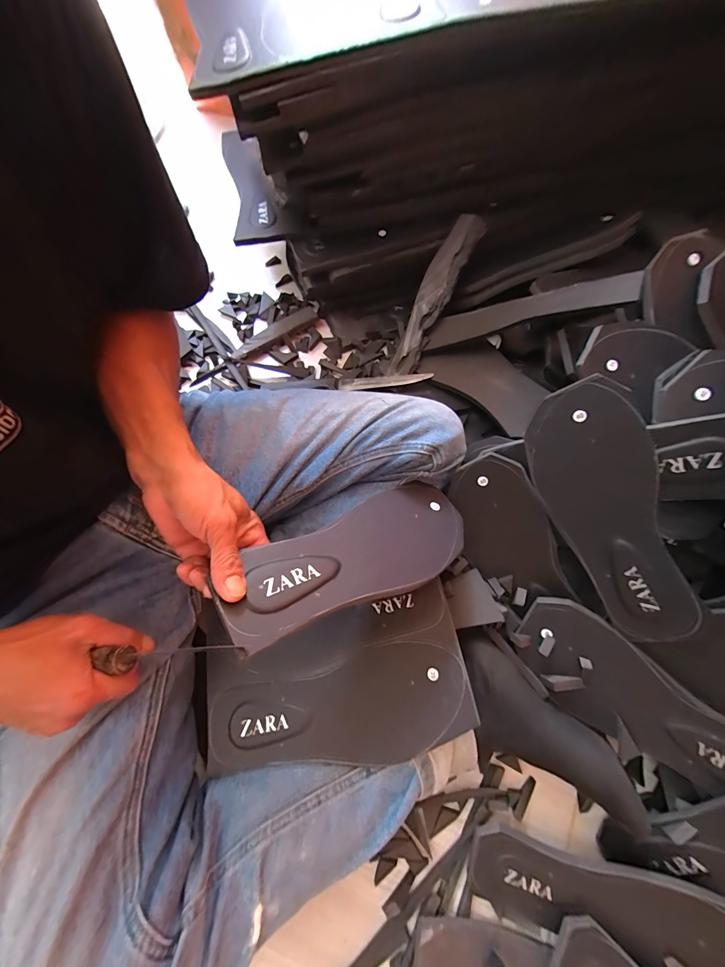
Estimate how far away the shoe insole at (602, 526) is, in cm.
33.7
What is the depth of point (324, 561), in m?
0.310
